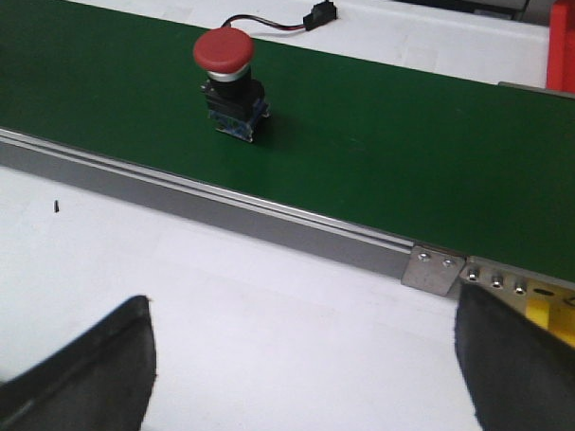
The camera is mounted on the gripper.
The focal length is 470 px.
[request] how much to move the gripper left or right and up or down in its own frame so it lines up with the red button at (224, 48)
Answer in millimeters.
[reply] left 51, up 56
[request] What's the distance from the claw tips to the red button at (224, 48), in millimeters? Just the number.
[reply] 216
